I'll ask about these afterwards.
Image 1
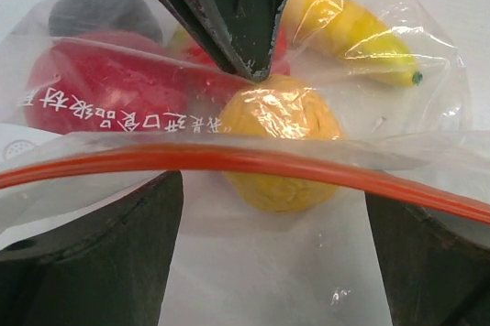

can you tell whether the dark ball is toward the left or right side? left
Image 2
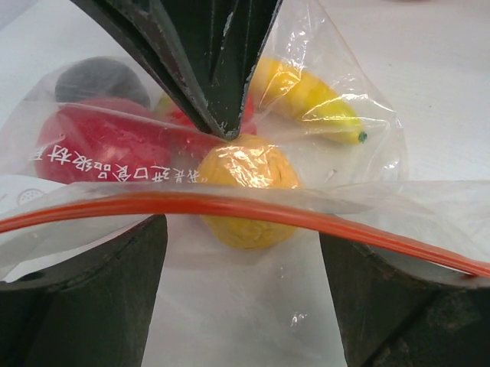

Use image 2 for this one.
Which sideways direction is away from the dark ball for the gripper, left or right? right
